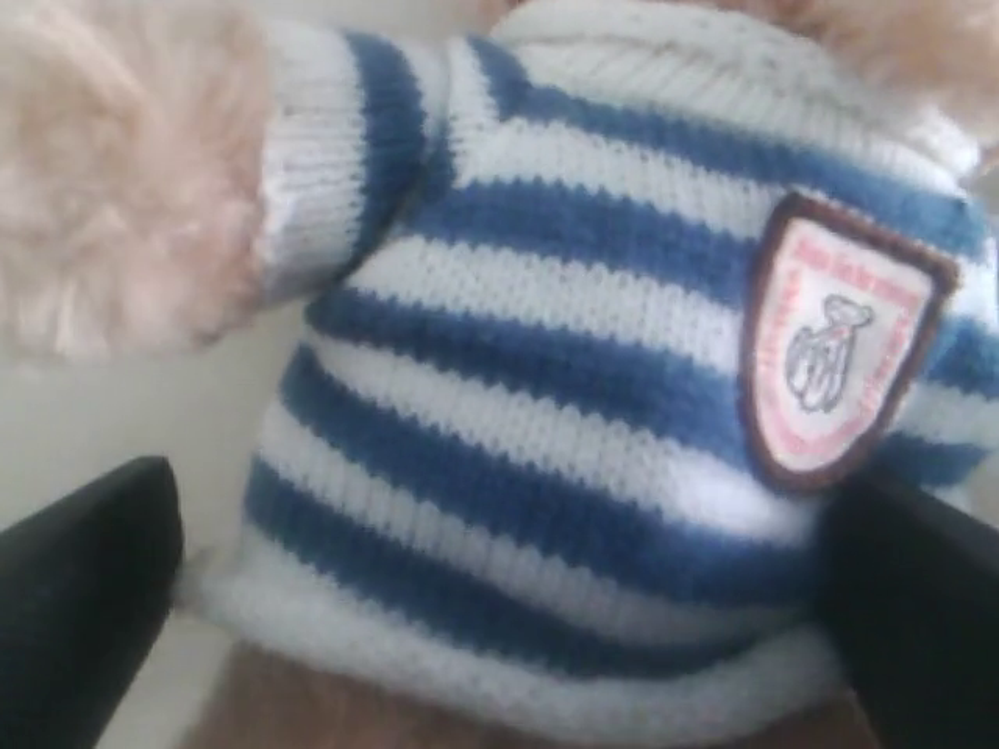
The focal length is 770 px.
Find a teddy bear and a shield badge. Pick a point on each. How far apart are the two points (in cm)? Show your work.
Teddy bear: pixel (640, 264), depth ≈ 8.2 cm
Shield badge: pixel (851, 295), depth ≈ 8.6 cm
Gap across the image ≈ 2.4 cm
Depth gap = 8.6 − 8.2 = 0.4 cm
Distance = √(gap across the image² + depth gap²) = √(2.4² + 0.4²) = 2.4 cm
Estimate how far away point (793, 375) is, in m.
0.085
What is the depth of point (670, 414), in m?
0.081
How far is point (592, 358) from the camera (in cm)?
8.1
